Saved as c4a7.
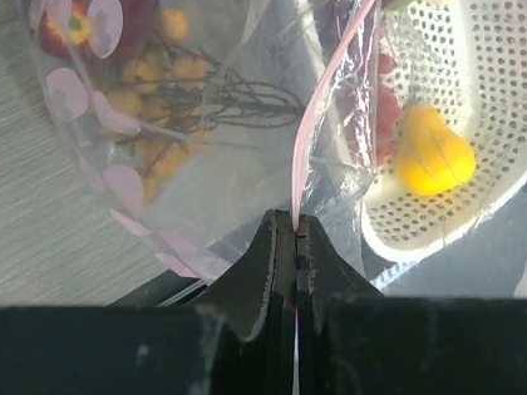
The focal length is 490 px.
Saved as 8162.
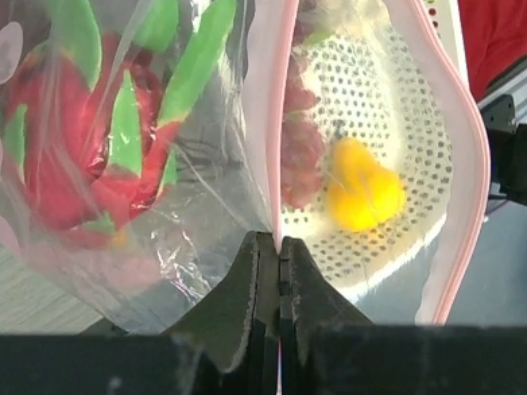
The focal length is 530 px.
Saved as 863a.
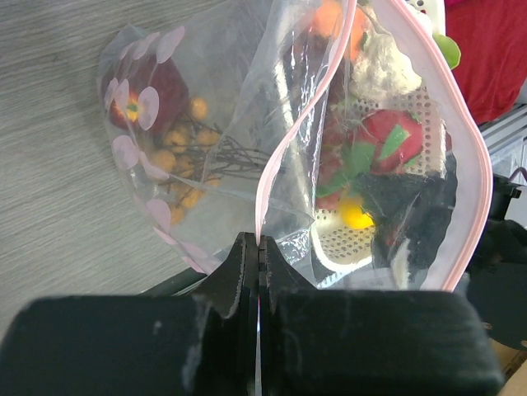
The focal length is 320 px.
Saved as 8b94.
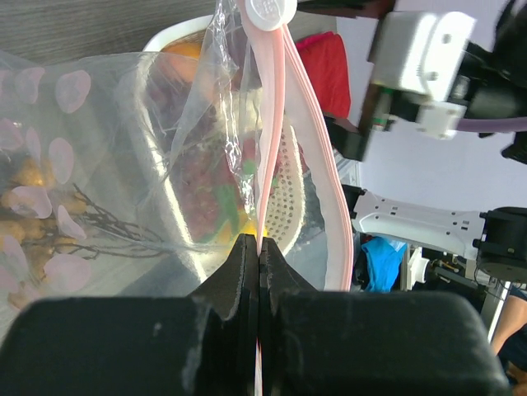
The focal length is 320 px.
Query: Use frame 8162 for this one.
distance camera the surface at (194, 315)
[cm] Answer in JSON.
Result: {"estimate_cm": 8.8}
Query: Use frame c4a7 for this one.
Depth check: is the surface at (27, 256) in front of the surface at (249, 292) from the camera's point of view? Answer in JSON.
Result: {"estimate": false}
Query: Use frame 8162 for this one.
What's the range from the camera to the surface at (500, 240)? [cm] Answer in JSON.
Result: {"estimate_cm": 75.2}
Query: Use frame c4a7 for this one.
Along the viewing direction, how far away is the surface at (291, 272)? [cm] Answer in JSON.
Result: {"estimate_cm": 9.8}
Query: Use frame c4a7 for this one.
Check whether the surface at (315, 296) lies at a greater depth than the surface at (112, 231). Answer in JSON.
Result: {"estimate": false}
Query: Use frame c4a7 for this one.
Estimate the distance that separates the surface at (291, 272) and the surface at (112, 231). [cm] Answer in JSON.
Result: {"estimate_cm": 33.3}
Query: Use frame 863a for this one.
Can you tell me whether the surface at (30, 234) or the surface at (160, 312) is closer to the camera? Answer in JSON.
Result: {"estimate": "surface at (160, 312)"}
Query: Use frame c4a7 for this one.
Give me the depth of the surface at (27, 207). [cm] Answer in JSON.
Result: {"estimate_cm": 37.2}
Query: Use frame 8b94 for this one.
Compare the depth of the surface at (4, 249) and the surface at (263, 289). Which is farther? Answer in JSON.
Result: {"estimate": "surface at (4, 249)"}
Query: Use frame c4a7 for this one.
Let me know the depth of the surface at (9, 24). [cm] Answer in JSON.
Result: {"estimate_cm": 32.4}
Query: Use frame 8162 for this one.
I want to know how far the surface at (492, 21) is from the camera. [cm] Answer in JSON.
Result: {"estimate_cm": 57.9}
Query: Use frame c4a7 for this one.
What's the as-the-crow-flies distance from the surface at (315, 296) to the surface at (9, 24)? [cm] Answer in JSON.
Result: {"estimate_cm": 32.4}
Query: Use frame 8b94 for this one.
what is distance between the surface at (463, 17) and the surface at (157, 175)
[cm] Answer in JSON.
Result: {"estimate_cm": 30.5}
